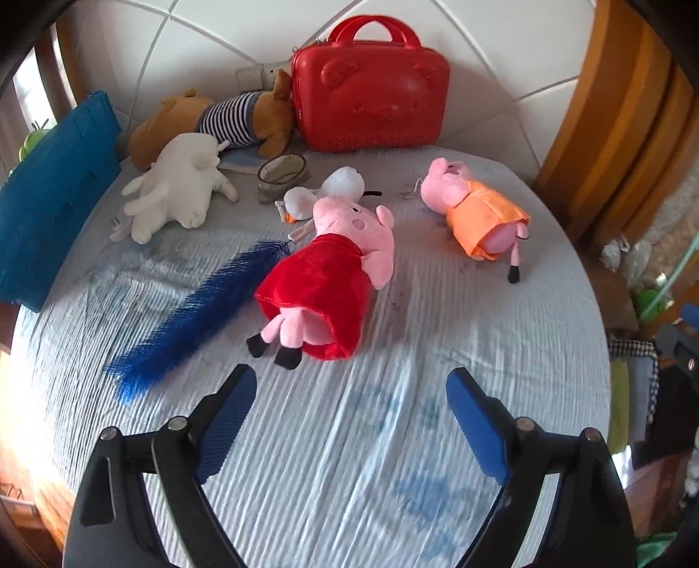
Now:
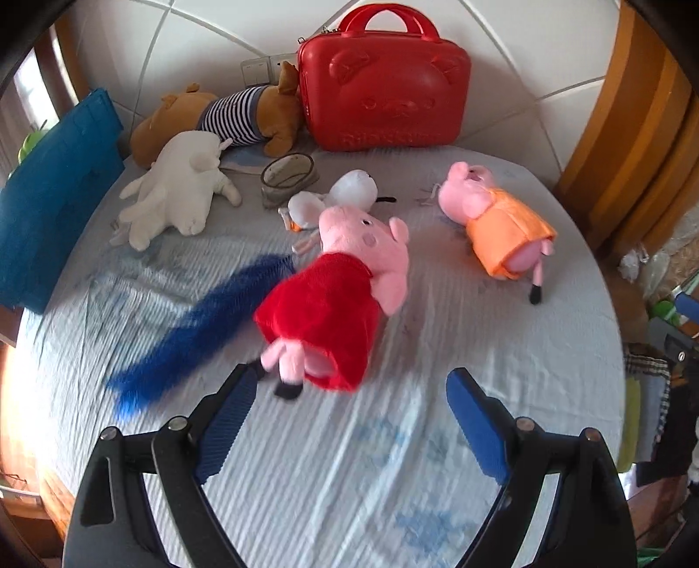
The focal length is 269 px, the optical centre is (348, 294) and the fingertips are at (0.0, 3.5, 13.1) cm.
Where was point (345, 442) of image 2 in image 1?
[342, 408]
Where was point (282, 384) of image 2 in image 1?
[283, 348]
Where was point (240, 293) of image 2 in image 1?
[241, 276]
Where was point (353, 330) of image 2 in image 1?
[347, 300]
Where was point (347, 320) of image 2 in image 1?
[341, 289]
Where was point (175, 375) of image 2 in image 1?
[177, 355]
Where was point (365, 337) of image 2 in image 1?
[358, 307]
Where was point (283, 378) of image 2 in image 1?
[284, 344]
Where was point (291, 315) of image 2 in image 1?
[291, 286]
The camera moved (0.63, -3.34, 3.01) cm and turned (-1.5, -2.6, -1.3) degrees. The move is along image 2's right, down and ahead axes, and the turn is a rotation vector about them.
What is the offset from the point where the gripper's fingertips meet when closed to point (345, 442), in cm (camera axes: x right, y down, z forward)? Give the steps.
Same point in image 1: (342, 408)
Lens distortion: too large to triangulate
Estimated depth ≈ 24.5 cm
Right of the camera ≈ -0.3 cm
Down from the camera ≈ 15.1 cm
From the fingertips = (right, down, depth) - fingertips = (-0.3, 15.1, 24.5) - (0.0, 3.5, 13.1) = (-0.3, 11.6, 11.4) cm
Would the fingertips close on that exact spot? no
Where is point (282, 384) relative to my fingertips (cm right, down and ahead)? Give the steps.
Same point in image 1: (283, 348)
Lens distortion: too large to triangulate
Estimated depth ≈ 22.7 cm
Right of the camera ≈ -6.0 cm
Down from the camera ≈ 8.1 cm
From the fingertips = (right, down, depth) - fingertips = (-6.0, 8.1, 22.7) - (0.0, 3.5, 13.1) = (-6.0, 4.6, 9.6) cm
Would the fingertips close on that exact spot? no
